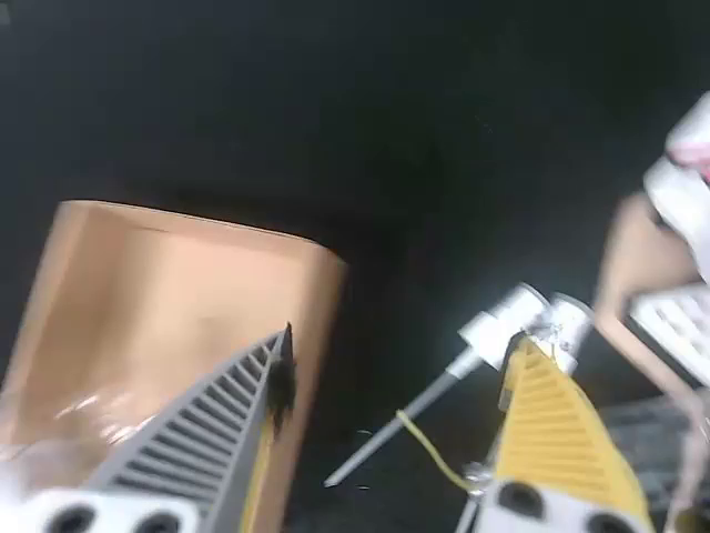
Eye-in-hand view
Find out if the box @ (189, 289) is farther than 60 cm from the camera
no
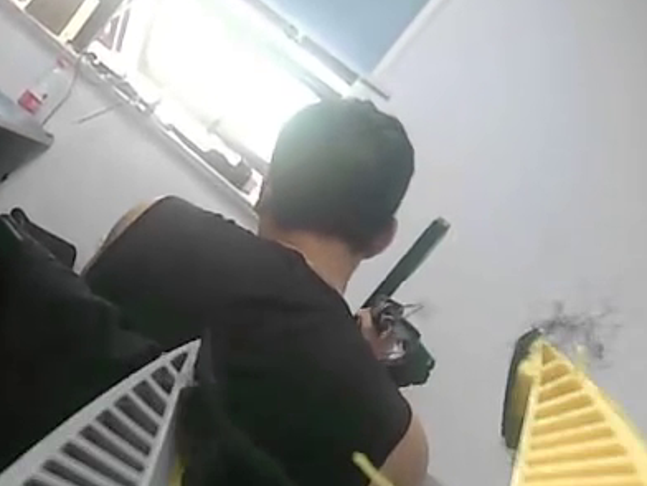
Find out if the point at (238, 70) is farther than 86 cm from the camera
yes
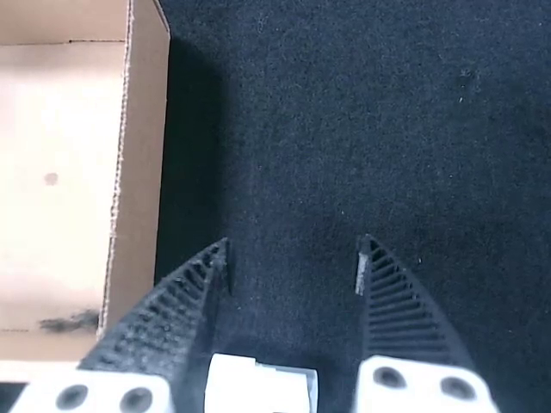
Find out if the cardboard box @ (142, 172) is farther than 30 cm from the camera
no
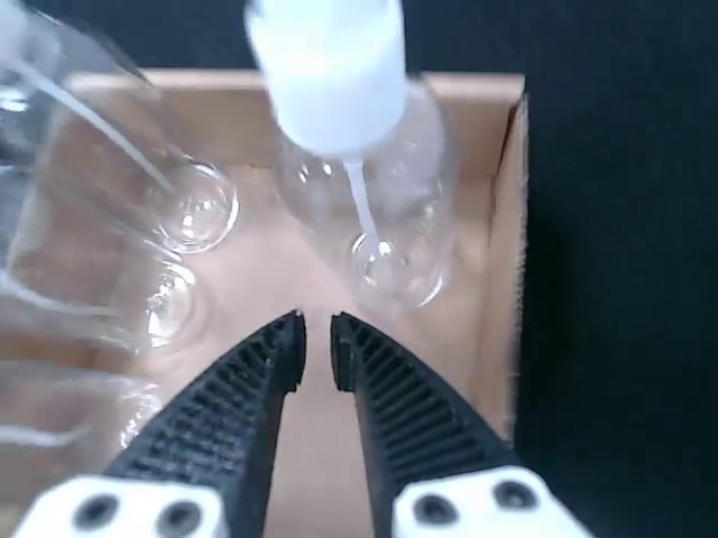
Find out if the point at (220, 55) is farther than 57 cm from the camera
no
